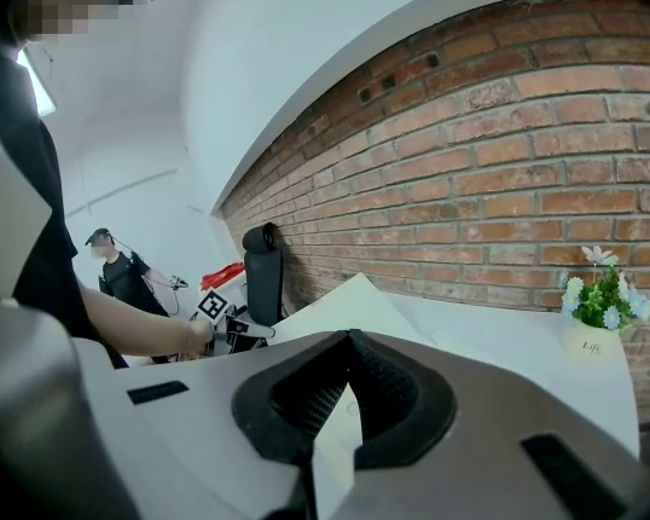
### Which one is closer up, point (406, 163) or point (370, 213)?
point (406, 163)

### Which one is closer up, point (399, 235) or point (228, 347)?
point (228, 347)

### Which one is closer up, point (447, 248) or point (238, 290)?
point (447, 248)

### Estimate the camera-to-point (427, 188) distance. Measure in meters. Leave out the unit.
0.383

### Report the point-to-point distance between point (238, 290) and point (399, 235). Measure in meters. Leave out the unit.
2.412

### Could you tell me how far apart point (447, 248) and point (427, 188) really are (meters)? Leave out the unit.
0.169

